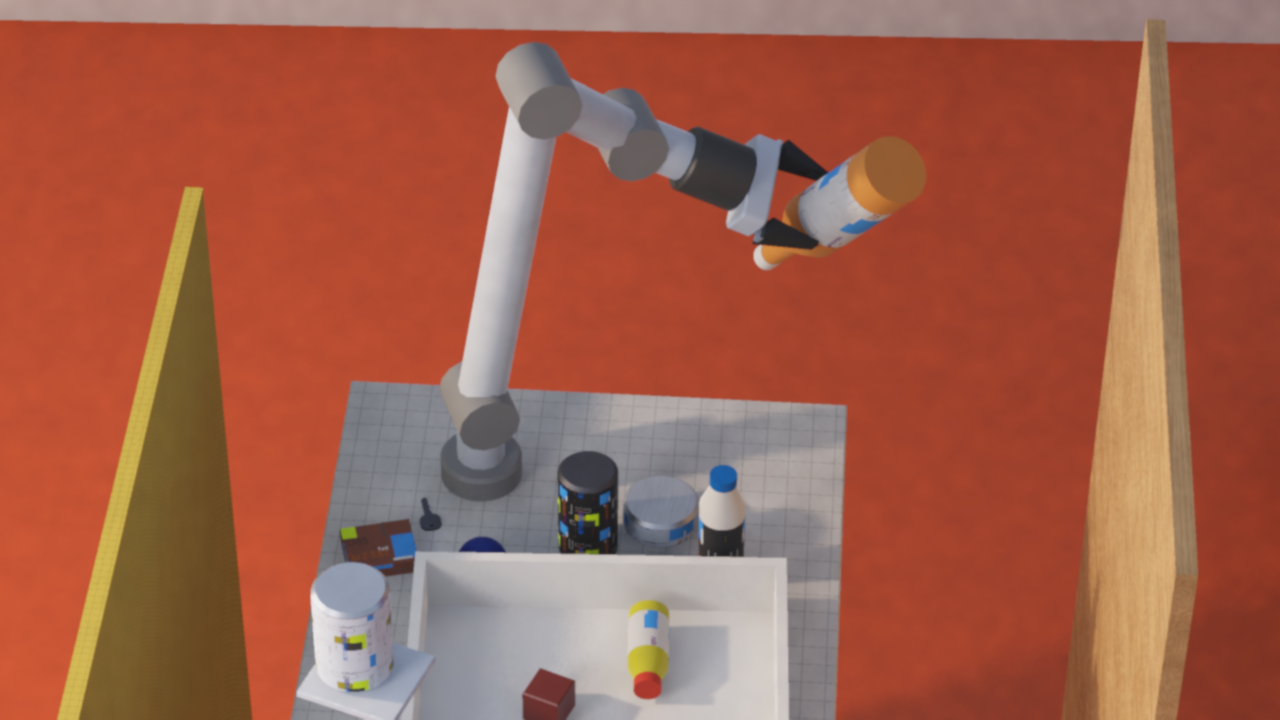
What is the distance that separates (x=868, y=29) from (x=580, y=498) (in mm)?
2466

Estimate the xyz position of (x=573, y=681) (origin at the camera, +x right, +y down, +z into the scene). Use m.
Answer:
(-0.070, 0.339, 3.996)

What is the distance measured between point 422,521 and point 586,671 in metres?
0.292

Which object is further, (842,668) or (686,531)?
(842,668)

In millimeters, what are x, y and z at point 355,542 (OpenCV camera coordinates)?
(-313, 201, 4179)

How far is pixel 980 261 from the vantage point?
6.006 metres

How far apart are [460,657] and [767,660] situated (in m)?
0.330

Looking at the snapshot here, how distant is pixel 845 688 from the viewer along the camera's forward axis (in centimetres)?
533.2

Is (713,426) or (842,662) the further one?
(842,662)

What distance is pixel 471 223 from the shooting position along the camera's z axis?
606.6cm

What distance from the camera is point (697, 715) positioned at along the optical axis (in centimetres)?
401.7

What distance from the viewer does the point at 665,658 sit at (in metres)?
4.031

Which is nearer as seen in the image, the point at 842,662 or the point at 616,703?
the point at 616,703

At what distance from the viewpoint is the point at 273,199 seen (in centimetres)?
610.7

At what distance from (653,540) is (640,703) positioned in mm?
233

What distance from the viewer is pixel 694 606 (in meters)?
4.125

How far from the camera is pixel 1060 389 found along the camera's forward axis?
18.991 ft
